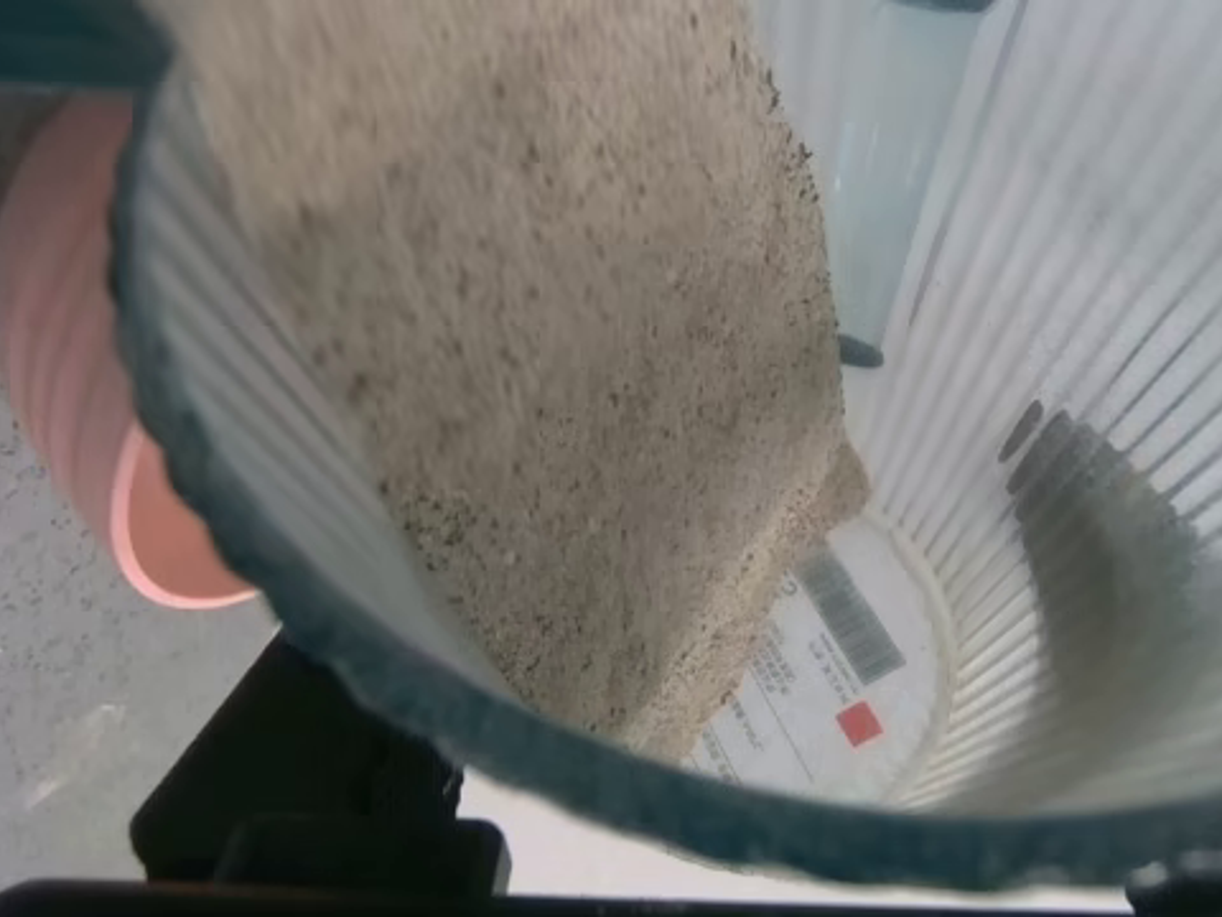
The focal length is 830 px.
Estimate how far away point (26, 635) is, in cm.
26.7
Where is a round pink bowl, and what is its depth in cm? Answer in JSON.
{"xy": [64, 332], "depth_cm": 13.3}
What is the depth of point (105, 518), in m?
0.145
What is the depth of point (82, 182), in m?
0.134
